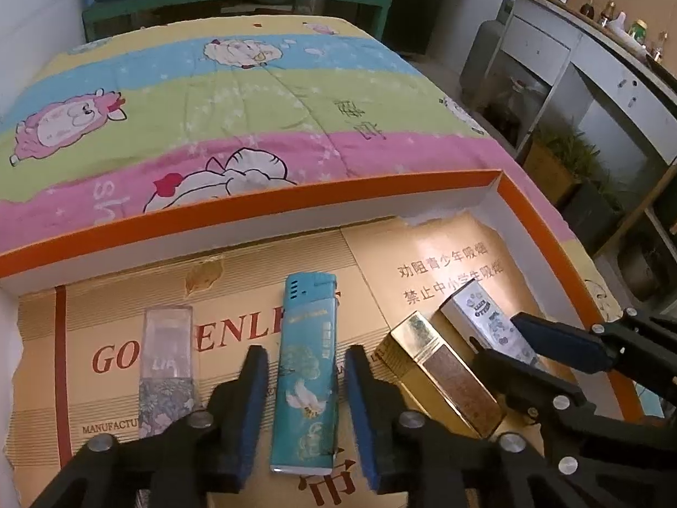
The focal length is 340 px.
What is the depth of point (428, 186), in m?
0.17
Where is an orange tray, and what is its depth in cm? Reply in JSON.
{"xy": [258, 205], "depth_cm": 14.4}
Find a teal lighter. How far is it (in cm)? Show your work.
Pixel: (307, 380)
Endpoints: (278, 371), (337, 376)
Apparent size = √((337 - 278)² + (376 - 371)²) = 59 px
Actual size ≈ 2.1 cm
Distance = focal length × actual size / apparent size = 340 × 2.1 / 59 = 12.1 cm
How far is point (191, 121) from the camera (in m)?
0.22
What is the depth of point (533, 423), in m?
0.12
